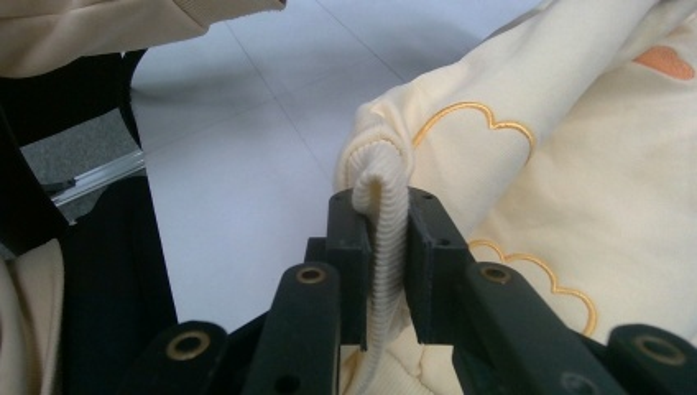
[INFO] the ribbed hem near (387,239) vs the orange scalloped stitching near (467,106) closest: The ribbed hem.
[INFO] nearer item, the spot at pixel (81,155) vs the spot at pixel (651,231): The spot at pixel (651,231).
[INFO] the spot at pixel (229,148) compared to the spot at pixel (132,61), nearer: The spot at pixel (229,148).
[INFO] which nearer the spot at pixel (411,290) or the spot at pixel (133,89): The spot at pixel (411,290).
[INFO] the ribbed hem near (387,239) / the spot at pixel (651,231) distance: 6.5 inches.
